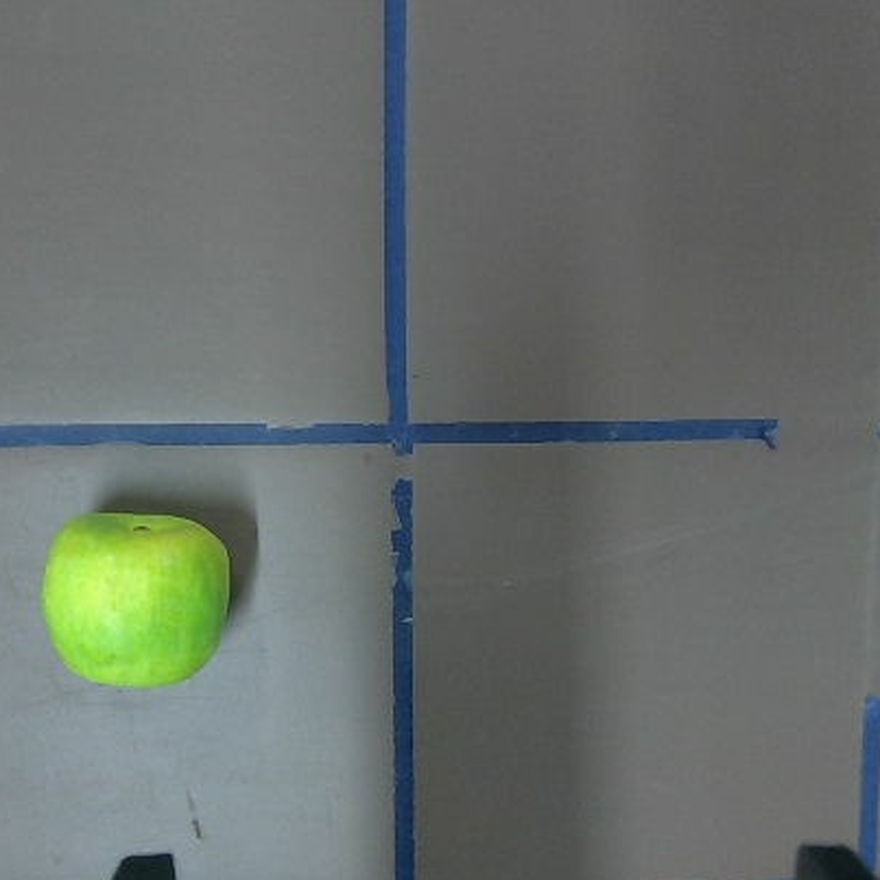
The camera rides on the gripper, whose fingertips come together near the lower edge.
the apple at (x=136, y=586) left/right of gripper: left
